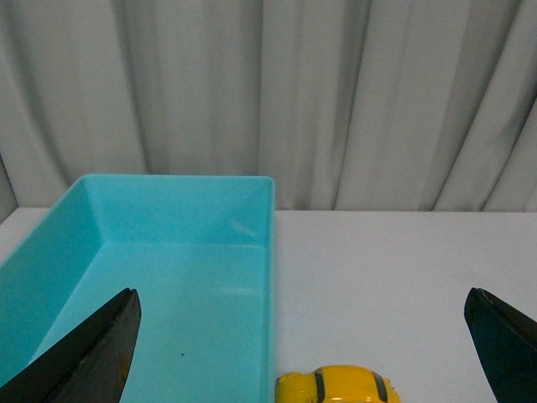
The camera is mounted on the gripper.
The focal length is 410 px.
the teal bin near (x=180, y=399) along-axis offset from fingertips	149 millimeters
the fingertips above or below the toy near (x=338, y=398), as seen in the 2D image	above
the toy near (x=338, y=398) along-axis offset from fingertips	118 millimeters
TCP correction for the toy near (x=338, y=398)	52 millimeters to the right, then 214 millimeters down
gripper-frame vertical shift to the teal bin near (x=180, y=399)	260 millimeters down
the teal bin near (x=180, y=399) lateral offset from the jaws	79 millimeters to the left
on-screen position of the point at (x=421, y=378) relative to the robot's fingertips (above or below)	below
